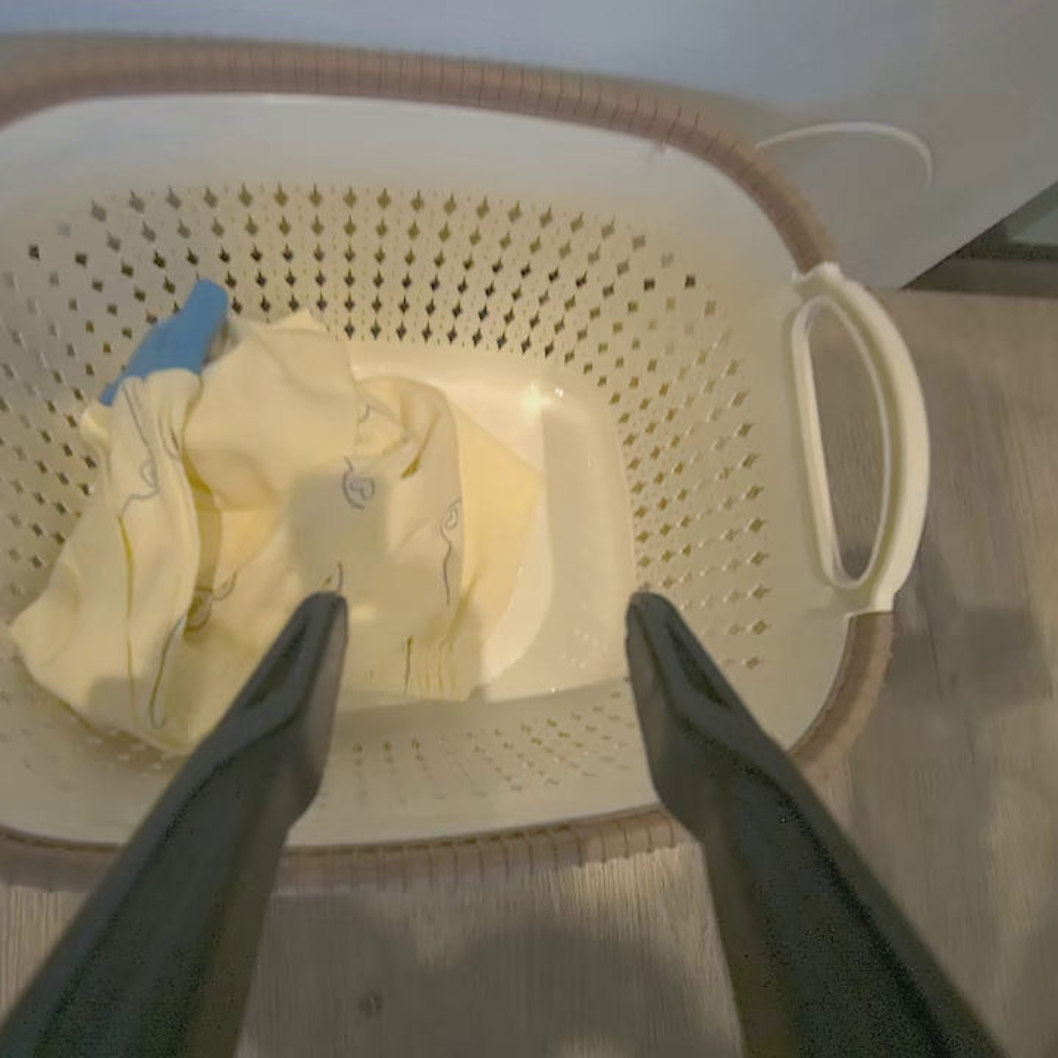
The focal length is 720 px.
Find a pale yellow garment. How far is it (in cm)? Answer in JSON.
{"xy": [359, 494], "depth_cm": 27.1}
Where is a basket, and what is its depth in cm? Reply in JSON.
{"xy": [510, 215], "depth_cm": 27.7}
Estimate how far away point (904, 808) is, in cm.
37.2
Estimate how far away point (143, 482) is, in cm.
25.6
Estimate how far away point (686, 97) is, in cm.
24.1
